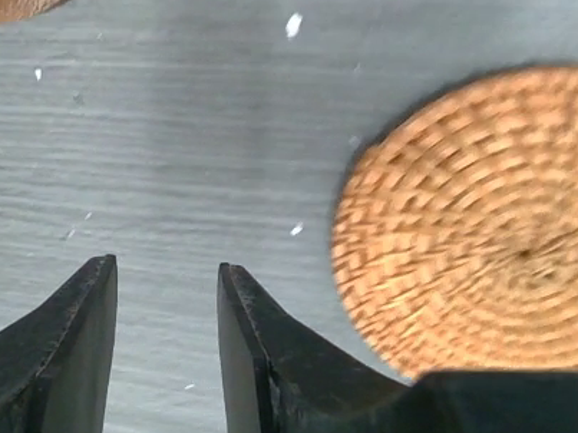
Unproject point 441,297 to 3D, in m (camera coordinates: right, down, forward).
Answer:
(0.044, 0.024, 0.197)

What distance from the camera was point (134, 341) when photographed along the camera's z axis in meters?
0.226

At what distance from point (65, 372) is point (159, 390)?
160mm

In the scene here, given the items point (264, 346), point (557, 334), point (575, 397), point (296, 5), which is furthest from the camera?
point (557, 334)

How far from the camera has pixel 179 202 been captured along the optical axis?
0.200 m

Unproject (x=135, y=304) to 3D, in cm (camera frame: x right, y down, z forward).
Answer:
(-5.6, 3.2, 21.8)

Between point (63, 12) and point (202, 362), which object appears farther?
point (202, 362)

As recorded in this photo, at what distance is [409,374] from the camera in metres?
0.209

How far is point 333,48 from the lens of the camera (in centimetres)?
17.5

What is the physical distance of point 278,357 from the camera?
88 mm

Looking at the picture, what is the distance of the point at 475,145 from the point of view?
17.8cm

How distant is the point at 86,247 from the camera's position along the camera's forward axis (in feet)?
0.692

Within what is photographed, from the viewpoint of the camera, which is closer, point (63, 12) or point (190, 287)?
point (63, 12)

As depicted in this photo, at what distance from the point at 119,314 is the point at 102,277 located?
9.9cm

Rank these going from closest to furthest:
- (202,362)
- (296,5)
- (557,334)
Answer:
(296,5), (557,334), (202,362)

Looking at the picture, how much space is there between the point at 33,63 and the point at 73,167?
0.117 feet

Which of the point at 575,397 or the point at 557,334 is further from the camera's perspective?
the point at 557,334

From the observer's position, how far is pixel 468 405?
0.118 feet

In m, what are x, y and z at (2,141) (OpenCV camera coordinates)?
(-0.097, -0.026, 0.197)

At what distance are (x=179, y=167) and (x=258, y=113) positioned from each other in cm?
3.1

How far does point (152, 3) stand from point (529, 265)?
0.429 ft

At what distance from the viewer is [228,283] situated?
12.7cm

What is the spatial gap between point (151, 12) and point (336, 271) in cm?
9.6
